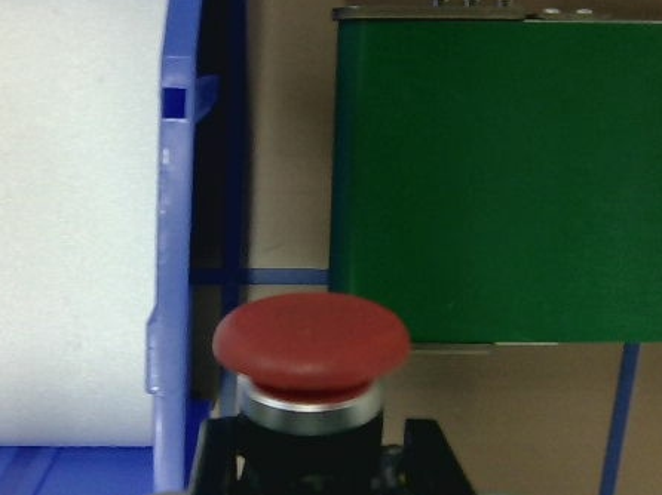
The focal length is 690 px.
Pixel x=365, y=377 — depth (millimetres)? Leave out the unit.
=> 129
Pixel x=582, y=243 — depth (millimetres)? Leave out the unit.
=> 331
Pixel x=405, y=100 — depth (millimetres)? Leave out the unit.
=> 305
